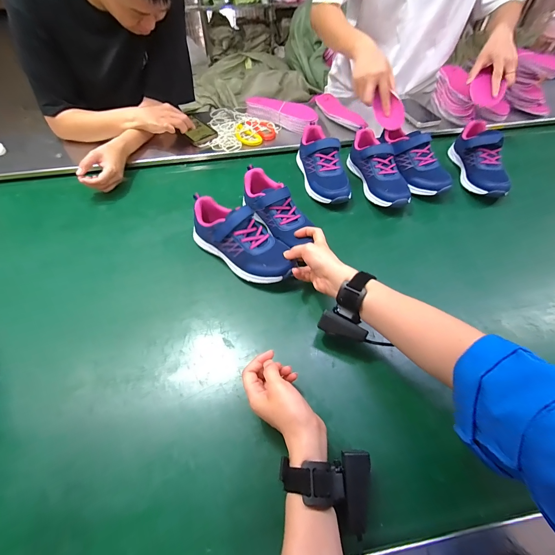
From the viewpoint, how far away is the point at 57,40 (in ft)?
2.050

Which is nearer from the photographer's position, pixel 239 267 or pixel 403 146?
pixel 239 267

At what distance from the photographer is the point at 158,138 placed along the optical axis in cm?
77.1

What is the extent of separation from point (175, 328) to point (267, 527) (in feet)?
0.962

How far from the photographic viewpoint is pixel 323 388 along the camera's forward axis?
1.312ft

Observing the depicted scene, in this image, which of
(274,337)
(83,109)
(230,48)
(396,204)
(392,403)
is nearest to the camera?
(392,403)

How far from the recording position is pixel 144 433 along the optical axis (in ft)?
1.219

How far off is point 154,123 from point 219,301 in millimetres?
491

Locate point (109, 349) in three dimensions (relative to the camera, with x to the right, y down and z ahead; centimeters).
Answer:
(-26.5, 11.3, 44.3)

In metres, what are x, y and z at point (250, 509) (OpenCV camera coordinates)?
(-0.031, 0.270, 0.326)

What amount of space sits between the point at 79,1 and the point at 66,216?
479 millimetres

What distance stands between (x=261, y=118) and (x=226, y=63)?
171.2 cm

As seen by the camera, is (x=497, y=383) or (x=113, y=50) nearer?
(x=497, y=383)

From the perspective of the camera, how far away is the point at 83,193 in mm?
654

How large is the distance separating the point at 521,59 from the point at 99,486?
1.346 meters

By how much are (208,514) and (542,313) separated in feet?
1.896

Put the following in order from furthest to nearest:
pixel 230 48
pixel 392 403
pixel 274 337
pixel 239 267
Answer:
pixel 230 48 → pixel 239 267 → pixel 274 337 → pixel 392 403

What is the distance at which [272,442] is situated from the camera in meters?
0.364

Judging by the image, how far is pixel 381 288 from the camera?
377mm

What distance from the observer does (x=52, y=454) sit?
361 mm

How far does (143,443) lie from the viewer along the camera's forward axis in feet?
1.196

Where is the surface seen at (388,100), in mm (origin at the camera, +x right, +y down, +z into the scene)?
(256, -408, 646)

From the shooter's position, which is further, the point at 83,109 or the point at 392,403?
the point at 83,109
